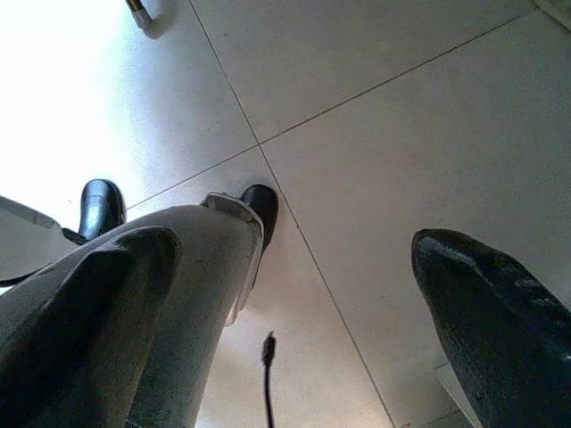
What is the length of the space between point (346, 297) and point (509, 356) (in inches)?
23.02

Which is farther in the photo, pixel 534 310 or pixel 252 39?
pixel 252 39

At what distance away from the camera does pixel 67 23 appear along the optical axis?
23.17 inches

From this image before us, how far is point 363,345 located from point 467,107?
442 millimetres

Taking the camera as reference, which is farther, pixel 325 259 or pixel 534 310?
pixel 325 259

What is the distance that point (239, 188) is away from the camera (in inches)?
24.15

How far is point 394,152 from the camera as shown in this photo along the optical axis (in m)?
0.598

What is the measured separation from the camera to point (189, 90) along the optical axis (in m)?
0.595

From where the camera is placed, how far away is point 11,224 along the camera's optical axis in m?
0.333

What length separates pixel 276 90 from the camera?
59.2 centimetres

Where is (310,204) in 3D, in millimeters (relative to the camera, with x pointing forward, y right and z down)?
(614, 43, -9)

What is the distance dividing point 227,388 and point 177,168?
405 mm

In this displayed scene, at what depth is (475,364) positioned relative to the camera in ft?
0.242

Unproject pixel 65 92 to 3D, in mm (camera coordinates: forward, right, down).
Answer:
(602, -369, -197)

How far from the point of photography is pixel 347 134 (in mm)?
596

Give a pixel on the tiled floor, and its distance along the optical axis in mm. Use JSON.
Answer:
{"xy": [401, 133], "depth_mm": 594}

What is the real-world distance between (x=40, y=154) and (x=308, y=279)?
507 millimetres
